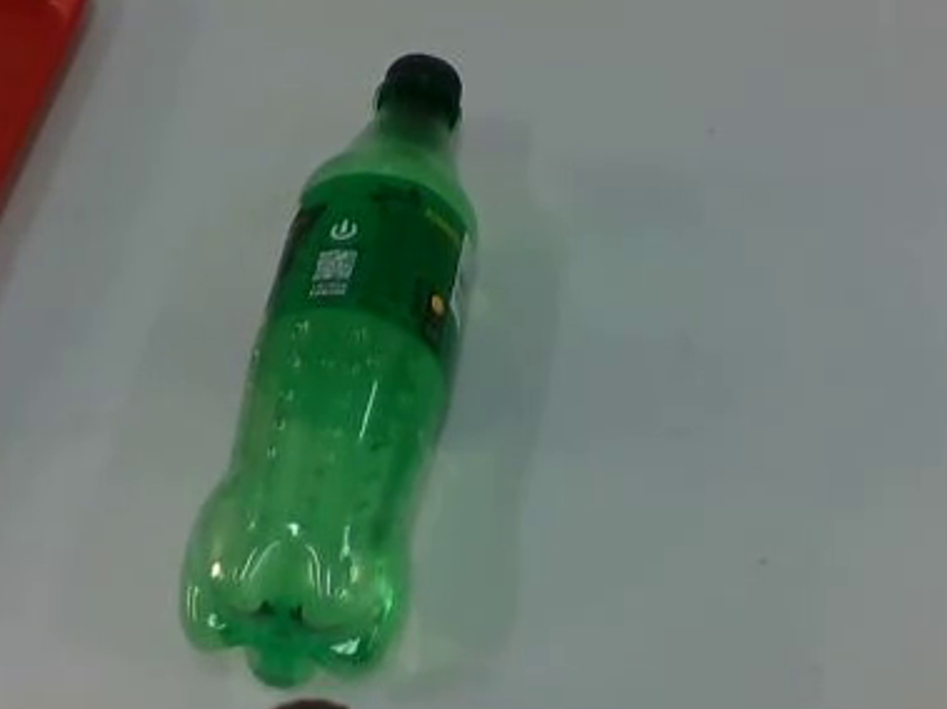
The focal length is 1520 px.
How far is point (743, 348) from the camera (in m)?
0.52
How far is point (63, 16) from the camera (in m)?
0.63
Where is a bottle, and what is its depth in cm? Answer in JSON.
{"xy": [293, 577], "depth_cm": 40.9}
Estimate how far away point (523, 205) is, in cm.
56.5
